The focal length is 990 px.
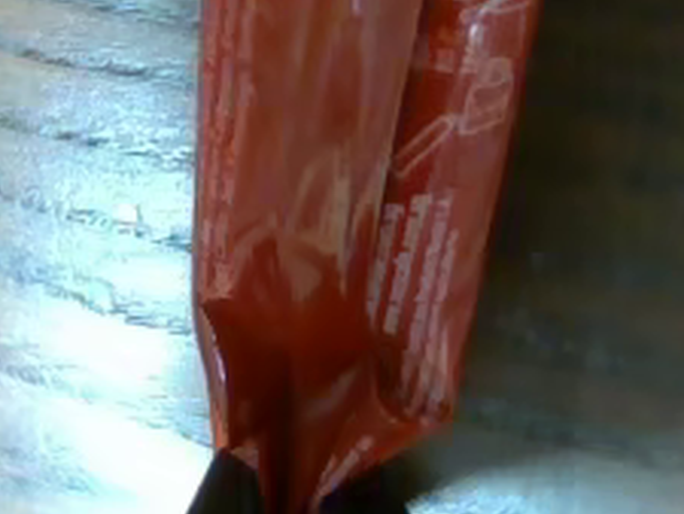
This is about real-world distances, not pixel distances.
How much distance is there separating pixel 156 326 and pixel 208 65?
2.8 cm

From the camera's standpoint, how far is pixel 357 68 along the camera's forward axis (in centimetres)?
7.8

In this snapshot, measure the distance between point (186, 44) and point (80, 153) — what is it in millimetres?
15

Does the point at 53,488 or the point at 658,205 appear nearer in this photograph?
the point at 658,205

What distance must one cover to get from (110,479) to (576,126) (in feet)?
0.20

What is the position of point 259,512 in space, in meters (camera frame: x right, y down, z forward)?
(-0.007, 0.020, 0.082)

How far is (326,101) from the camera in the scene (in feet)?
0.26

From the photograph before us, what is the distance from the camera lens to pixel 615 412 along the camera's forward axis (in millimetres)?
93

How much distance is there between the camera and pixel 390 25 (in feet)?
0.25

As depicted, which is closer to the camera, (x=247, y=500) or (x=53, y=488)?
(x=247, y=500)

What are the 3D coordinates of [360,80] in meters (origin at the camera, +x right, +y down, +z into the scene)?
(0.001, -0.014, 0.078)

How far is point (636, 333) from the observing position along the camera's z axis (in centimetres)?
8.9

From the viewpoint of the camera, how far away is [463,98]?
7.9 cm

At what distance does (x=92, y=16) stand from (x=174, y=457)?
1.80 inches

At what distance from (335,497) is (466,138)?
0.03m

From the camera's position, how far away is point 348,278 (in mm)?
85

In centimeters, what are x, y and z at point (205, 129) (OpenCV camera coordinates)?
(-1.2, -1.1, 8.5)

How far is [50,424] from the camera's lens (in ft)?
0.34

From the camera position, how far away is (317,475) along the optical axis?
89 millimetres

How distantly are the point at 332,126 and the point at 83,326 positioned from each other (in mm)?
35
